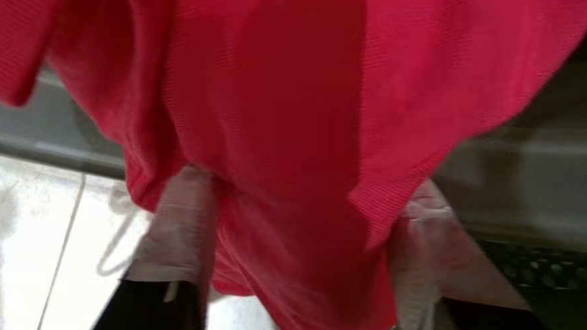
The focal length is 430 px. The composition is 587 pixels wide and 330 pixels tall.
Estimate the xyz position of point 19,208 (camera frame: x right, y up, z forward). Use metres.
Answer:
(-0.274, -0.043, 0.409)

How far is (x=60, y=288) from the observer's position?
410 millimetres

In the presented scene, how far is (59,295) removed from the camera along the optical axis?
1.343 ft

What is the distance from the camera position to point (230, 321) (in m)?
0.45

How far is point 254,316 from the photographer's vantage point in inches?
18.00

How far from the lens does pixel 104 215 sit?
43.0cm

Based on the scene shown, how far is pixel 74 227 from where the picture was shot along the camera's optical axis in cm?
42.0

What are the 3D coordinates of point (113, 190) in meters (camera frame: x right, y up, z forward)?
(-0.188, -0.026, 0.436)

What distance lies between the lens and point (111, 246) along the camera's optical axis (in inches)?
16.86

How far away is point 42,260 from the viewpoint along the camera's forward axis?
409 mm

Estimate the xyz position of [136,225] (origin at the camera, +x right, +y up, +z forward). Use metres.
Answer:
(-0.165, -0.063, 0.438)

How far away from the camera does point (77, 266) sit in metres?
0.42
